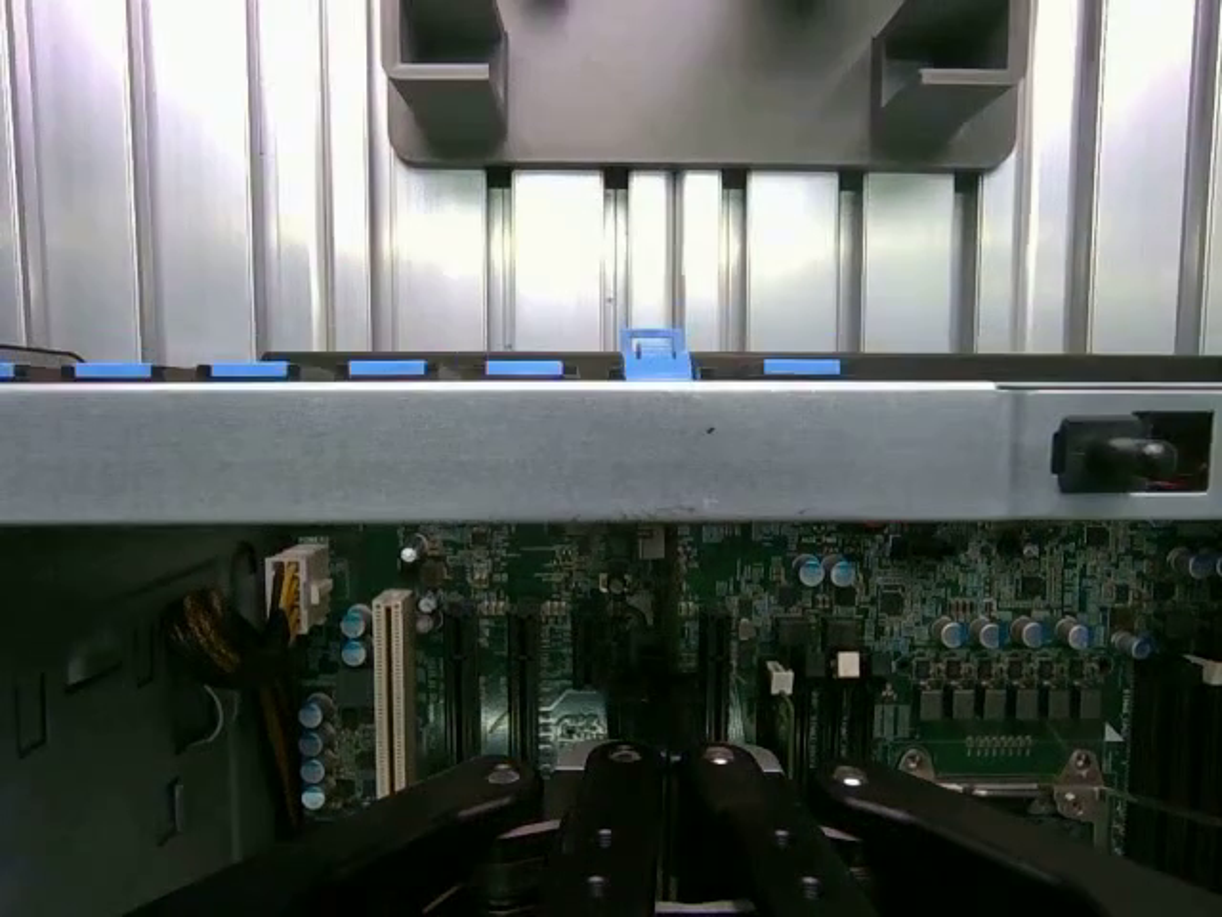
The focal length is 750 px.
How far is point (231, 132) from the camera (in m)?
0.250
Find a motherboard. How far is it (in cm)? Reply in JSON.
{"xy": [961, 654], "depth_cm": 24.5}
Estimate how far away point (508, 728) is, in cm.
24.5
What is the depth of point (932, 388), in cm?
9.0
